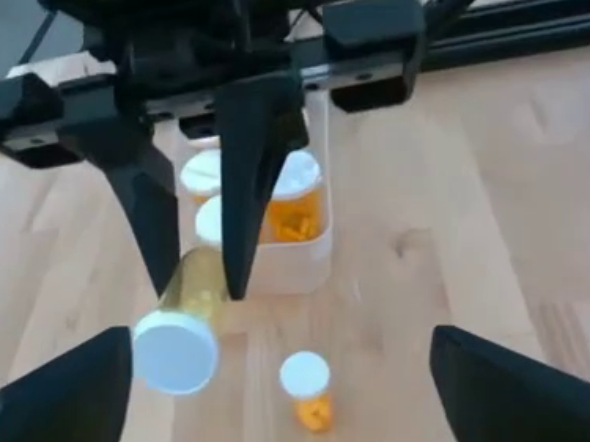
**If each object's y is its pixel distance from the top edge of the image, which is farther from zero, the round white cap at (200, 172) or the bottle at (177, 345)?**
the bottle

**Nudging the round white cap at (200, 172) so it sits nearer the image's vertical centre line means moving it which way, left or right?**
right

**Hooking the round white cap at (200, 172) and towing it rightward across the picture would take it which way, away from the centre or toward the centre?**
toward the centre

